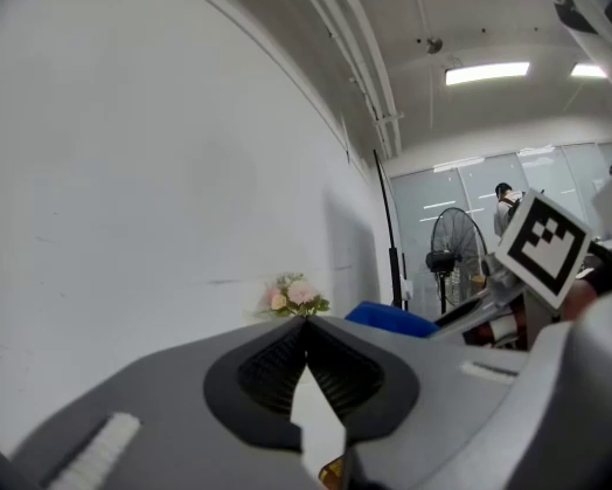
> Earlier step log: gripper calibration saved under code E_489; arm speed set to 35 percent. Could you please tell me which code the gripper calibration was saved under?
Code E_489
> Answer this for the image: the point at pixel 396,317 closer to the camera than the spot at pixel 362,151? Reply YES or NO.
YES
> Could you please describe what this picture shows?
A wide-angle view over a gripper with dark ribbed fingers shows a bunch of pink and cream flowers against a white wall, with a standing fan, a black-and-white square marker and a person in the room behind.
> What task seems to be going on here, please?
The gripper seems to be working near some flowers, though the exact task isn't clear.
